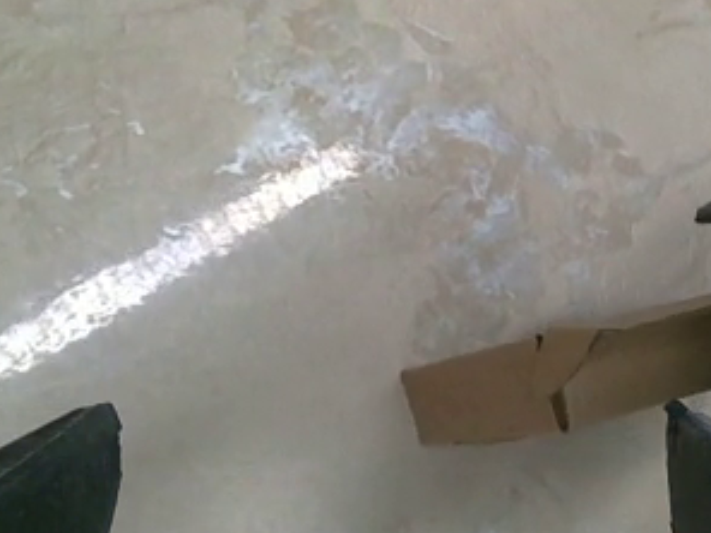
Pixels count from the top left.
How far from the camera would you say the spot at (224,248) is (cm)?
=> It's about 29.7 cm away.
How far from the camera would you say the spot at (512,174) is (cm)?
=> It's about 34.3 cm away.
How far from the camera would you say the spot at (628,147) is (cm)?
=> It's about 36.6 cm away.
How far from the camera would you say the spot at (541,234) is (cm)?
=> It's about 34.1 cm away.
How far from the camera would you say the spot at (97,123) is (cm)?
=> It's about 29.2 cm away.
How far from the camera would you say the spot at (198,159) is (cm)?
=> It's about 30.1 cm away.
